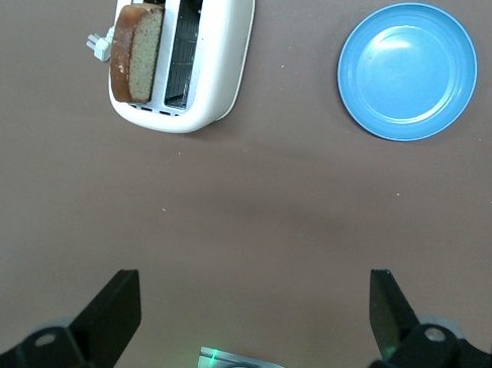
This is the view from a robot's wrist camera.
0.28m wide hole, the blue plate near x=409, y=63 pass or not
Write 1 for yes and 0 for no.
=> 1
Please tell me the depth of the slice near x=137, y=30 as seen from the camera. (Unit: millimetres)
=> 380mm
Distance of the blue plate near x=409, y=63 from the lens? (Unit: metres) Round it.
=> 0.57m
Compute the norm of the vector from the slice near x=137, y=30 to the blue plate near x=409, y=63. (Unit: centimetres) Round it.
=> 38cm
